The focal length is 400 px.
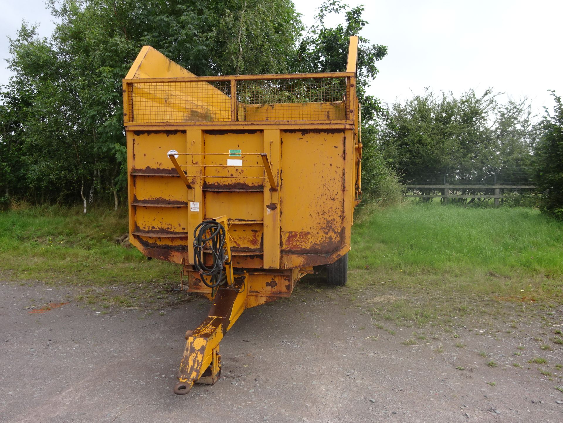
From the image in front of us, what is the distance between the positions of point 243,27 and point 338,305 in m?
6.52

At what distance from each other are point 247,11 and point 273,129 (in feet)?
21.7

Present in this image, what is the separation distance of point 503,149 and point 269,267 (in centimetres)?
1540

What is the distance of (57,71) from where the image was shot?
11625 mm

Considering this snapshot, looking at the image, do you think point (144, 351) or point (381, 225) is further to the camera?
point (381, 225)

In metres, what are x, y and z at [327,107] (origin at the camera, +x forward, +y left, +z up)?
(5.26, -0.61, 1.37)

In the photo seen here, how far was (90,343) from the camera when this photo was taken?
12.9ft

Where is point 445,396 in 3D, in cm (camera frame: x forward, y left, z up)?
(296, -122, -137)

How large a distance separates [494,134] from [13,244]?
16798 millimetres

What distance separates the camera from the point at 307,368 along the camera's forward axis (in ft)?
11.1

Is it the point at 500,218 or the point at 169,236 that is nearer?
the point at 169,236

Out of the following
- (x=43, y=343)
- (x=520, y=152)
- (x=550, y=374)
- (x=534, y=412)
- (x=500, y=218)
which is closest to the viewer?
(x=534, y=412)

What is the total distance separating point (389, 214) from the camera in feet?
37.0

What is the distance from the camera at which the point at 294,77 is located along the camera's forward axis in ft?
12.0

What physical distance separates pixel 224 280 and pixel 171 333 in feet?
3.46

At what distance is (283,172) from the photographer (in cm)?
375

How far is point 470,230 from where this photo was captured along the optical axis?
27.3 ft

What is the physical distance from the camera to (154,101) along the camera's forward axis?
426cm

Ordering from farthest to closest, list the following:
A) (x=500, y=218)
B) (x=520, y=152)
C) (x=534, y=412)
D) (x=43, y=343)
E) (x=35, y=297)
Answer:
(x=520, y=152) > (x=500, y=218) > (x=35, y=297) > (x=43, y=343) > (x=534, y=412)

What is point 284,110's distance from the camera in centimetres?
521

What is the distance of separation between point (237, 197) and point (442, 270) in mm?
4231

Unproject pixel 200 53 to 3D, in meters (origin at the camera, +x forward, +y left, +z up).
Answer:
(8.70, 1.77, 3.44)

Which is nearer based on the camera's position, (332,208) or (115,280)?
(332,208)
